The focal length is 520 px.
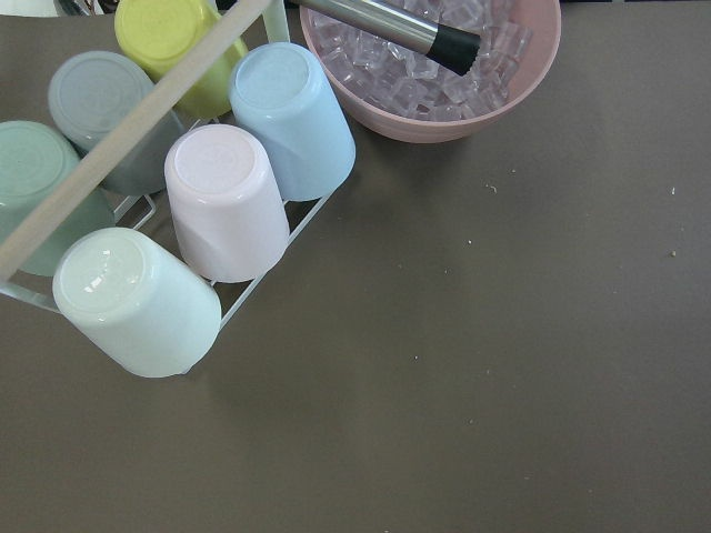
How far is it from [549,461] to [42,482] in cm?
39.7

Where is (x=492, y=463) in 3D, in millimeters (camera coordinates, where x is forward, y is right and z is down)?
(413, 109, 155)

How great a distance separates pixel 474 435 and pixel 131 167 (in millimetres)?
324

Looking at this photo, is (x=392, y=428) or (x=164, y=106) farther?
(x=392, y=428)

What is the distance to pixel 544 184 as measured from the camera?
0.471 meters

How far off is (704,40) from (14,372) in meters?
0.706

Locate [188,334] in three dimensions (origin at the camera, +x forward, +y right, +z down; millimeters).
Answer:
(312, -101, 39)

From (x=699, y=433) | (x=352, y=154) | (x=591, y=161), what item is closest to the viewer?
(x=352, y=154)

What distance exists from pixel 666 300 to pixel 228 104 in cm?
39.6

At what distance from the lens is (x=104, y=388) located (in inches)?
16.31

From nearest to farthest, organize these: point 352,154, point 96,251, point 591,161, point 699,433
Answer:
point 96,251 < point 352,154 < point 699,433 < point 591,161

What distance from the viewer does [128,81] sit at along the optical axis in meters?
0.302

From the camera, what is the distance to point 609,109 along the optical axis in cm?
49.2

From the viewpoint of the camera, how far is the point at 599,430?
0.422 m

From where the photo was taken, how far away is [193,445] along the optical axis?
407 millimetres

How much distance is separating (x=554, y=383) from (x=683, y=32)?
1.251 ft

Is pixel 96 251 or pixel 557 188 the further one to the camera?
pixel 557 188

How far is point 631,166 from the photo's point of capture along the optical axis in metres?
0.479

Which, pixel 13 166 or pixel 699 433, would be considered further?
pixel 699 433

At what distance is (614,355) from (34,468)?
47.6cm

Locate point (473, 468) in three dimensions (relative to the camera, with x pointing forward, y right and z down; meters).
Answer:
(0.411, 0.094, 0.158)

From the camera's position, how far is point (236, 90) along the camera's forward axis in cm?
30.4

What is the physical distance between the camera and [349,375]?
0.424 meters
